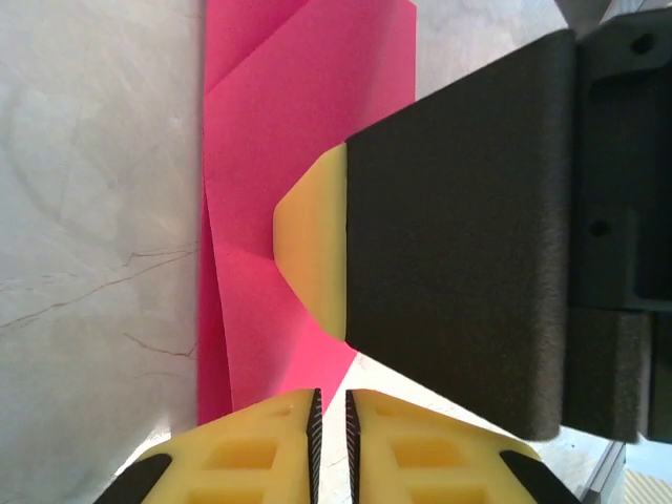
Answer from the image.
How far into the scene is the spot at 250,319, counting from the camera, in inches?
4.3 in from the camera.
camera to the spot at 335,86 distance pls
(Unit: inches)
Around 5.0 in.
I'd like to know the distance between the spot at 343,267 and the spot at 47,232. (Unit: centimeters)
About 5.6 cm.
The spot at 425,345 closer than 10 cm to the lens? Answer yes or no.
yes
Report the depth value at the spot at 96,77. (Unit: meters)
Roughly 0.082 m.
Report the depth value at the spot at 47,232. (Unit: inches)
I'd estimate 3.0 in.
